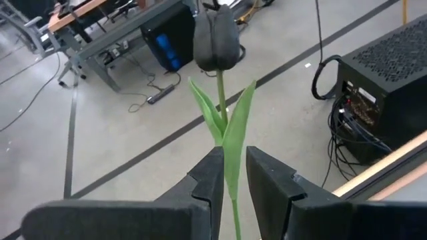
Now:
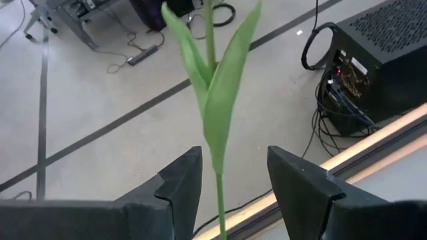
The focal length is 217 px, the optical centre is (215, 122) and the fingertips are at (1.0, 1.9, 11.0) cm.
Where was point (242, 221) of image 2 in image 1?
out of view
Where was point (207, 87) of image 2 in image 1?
[222, 135]
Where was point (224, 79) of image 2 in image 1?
[234, 129]
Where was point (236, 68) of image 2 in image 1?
[242, 121]
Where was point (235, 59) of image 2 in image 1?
[240, 115]
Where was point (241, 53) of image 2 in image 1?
[244, 112]
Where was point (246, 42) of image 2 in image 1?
[246, 106]
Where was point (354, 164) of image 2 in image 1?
[365, 189]
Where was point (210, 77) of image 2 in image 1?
[224, 127]
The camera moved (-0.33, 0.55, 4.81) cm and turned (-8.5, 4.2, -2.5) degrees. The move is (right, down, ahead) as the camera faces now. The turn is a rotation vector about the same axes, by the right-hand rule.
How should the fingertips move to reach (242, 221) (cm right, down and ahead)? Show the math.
Match in image 1: out of view, so can't triangulate
Estimated depth ≈ 29.0 cm
Right of the camera ≈ 3.7 cm
Down from the camera ≈ 13.4 cm
From the fingertips = (right, down, depth) - fingertips = (3.7, 13.4, 29.0) - (1.0, 1.9, 11.0) = (2.7, 11.5, 18.0) cm
Would closing now pinch that exact spot? no
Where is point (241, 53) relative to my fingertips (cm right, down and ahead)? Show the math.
Match in image 1: (244, 112)
Lens distortion: small
Without the rotation = (244, 112) rotated by (8.5, -4.2, 2.5) degrees = (229, 80)
Parallax in y = 80 - 53 = 27 px
Pixels from centre = 80 - 122 = -42 px
Depth = (focal length * move down - pixels from centre * move ahead) / parallax = (217 * 0.55 - (-42) * 4.81) / 27 = (119.35 - (-202.02)) / 27 = 321.37 / 27 = 11.9 cm
Right of the camera = (x - centre x) * depth / focal length = (241 - 215) * 11.9 / 217 = 1.4 cm
Down from the camera = (y - centre y) * depth / focal length = (53 - 122) * 11.9 / 217 = -3.8 cm
From the fingertips = (right, down, depth) - fingertips = (1.4, -3.8, 11.9) - (1.0, 1.9, 11.0) = (0.4, -5.7, 0.9) cm
Would closing now pinch that exact spot? no
